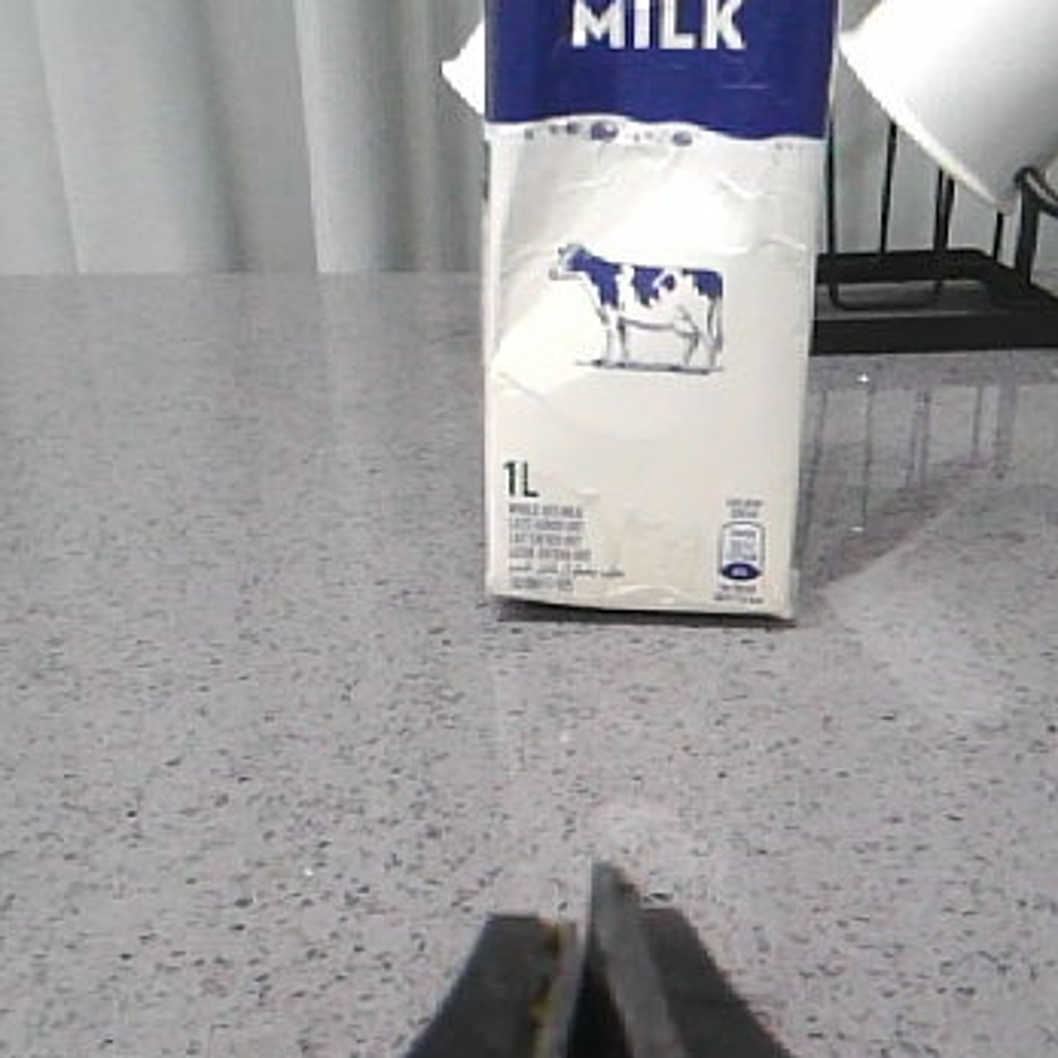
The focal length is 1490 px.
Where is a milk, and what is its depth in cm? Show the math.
Position in the image: (654, 123)
Edges: (486, 307), (809, 307)
Apparent size = 809 − 486 = 323 px
True size ≈ 7.1 cm
Distance = focal length × true size / apparent size = 1490 × 7.1 / 323 = 32.8 cm
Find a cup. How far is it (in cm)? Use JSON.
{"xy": [992, 83], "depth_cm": 51.9}
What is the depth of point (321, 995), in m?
0.237
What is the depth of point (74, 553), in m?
0.412
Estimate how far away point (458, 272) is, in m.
0.749
